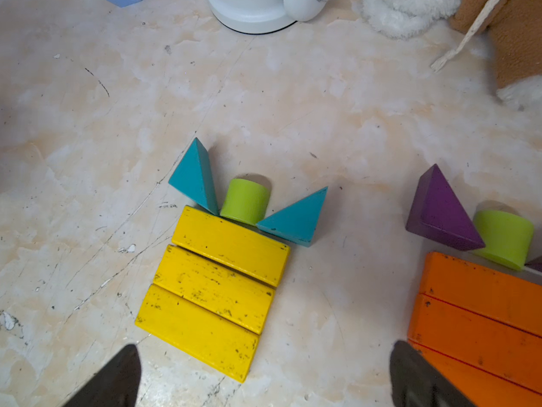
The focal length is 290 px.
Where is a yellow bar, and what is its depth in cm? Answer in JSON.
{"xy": [225, 292], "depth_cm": 21.2}
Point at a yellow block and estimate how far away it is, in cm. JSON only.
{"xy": [205, 335], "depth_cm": 20.6}
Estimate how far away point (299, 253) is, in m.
0.23
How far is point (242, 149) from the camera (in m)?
0.25
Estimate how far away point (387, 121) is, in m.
0.24
